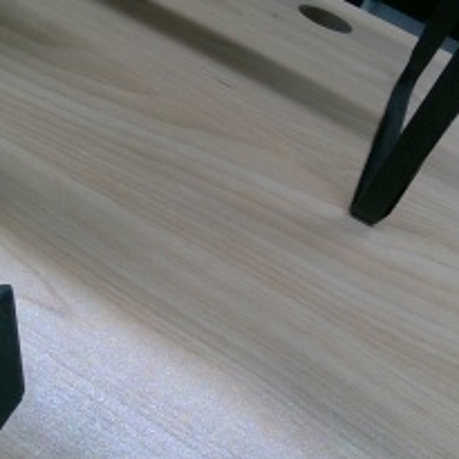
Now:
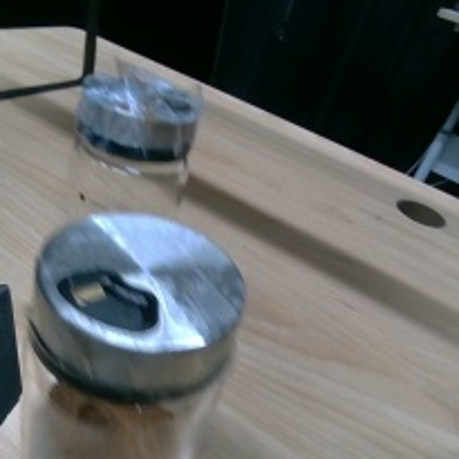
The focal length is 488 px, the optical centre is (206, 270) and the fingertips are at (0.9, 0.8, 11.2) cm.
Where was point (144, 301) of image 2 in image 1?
out of view
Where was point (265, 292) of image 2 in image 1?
[117, 59]
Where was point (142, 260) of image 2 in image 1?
out of view
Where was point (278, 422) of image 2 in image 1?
[109, 178]
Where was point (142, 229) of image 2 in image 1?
out of view
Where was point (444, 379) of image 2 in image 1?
[328, 156]
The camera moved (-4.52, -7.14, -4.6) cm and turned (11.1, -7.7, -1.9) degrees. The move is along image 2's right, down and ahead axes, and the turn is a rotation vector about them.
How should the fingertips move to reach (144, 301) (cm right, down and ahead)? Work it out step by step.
Match in image 1: out of view, so can't triangulate
Depth ≈ 11.8 cm
Right of the camera = (x - centre x) · depth / focal length = (144 - 206) · 11.8 / 488 = -1.5 cm
Down from the camera = (y - centre y) · depth / focal length = (301 - 270) · 11.8 / 488 = 0.7 cm
From the fingertips = (right, down, depth) - fingertips = (-1.5, 0.7, 11.8) - (0.9, 0.8, 11.2) = (-2.4, -0.1, 0.6) cm
If I closed now, would that point be between the fingertips? maybe
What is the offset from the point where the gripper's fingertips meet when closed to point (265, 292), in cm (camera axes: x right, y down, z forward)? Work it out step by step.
Match in image 1: (117, 59)
Lens distortion: small
Without the rotation = (117, 59) rotated by (-11.1, 7.7, 1.9) degrees = (192, 164)
Disparity in y = 164 - 292 = -128 px
Pixels from centre = 164 - 270 = -106 px
Depth = (focal length · move down - pixels from centre · move ahead) / disparity = (488 · (-7.14) - (-106) · (-4.6)) / (-128) = (-3484.32 - 487.6) / (-128) = -3971.92 / (-128) = 31.0 cm
Right of the camera = (x - centre x) · depth / focal length = (265 - 206) · 31.0 / 488 = 3.7 cm
Down from the camera = (y - centre y) · depth / focal length = (292 - 270) · 31.0 / 488 = 1.4 cm
From the fingertips = (right, down, depth) - fingertips = (3.7, 1.4, 31.0) - (0.9, 0.8, 11.2) = (2.8, 0.6, 19.8) cm
If I closed now, would that point be between the fingertips? no
